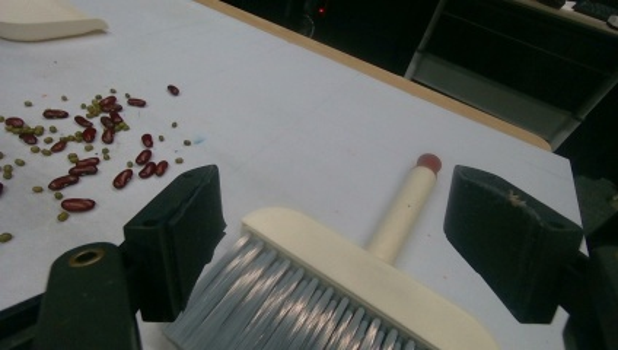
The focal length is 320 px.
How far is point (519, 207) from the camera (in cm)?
7.1
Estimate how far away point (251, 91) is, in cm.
34.9
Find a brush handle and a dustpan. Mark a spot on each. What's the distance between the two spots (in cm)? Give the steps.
Brush handle: pixel (391, 235), depth ~ 23.3 cm
Dustpan: pixel (44, 24), depth ~ 32.5 cm
Difference in the image plane ~ 38.8 cm
Depth difference = 32.5 - 23.3 = 9.2 cm
Total distance = sqrt(difference in the image plane**2 + depth difference**2) = sqrt(38.8**2 + 9.2**2) = 39.9 cm
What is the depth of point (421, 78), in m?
1.65
